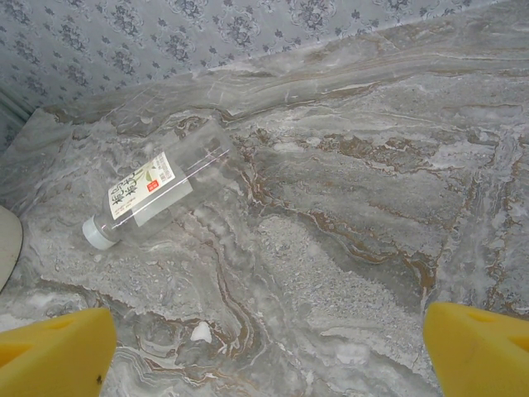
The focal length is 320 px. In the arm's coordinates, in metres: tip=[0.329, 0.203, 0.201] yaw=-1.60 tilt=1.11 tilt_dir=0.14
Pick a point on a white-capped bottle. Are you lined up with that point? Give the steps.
White-capped bottle: at (193, 169)
Where the gripper would land, going straight down: (356, 389)
Gap right in the image ≈ -0.129 m
Gap up in the image ≈ 0.212 m
Image right, in the arm's axes = (cos(yaw), sin(yaw)) = (cos(-1.60), sin(-1.60)) = (-0.029, -1.000)
Image up, in the arm's axes = (-sin(yaw), cos(yaw)) = (1.000, -0.029)
Move = gap right × image right + gap up × image up = -0.129 × (-0.029, -1.000) + 0.212 × (1.000, -0.029) = (0.216, 0.123) m
Goal = tip + move = (0.329, 0.203) + (0.216, 0.123) = (0.545, 0.326) m
Length of the move = √(0.216² + 0.123²) = 0.249 m
Lined up (within 0.02 m)? 0.249 ≥ 0.02, so no
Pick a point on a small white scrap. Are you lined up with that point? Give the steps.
Small white scrap: at (201, 332)
Where the gripper would land, going straight down: (356, 389)
Gap right in the image ≈ -0.130 m
Gap up in the image ≈ 0.052 m
Image right, in the arm's axes = (cos(yaw), sin(yaw)) = (cos(-1.60), sin(-1.60)) = (-0.029, -1.000)
Image up, in the arm's axes = (-sin(yaw), cos(yaw)) = (1.000, -0.029)
Move = gap right × image right + gap up × image up = -0.130 × (-0.029, -1.000) + 0.052 × (1.000, -0.029) = (0.056, 0.128) m
Goal = tip + move = (0.329, 0.203) + (0.056, 0.128) = (0.385, 0.331) m
Length of the move = √(0.056² + 0.128²) = 0.140 m
Lined up (within 0.02 m)? 0.140 ≥ 0.02, so no
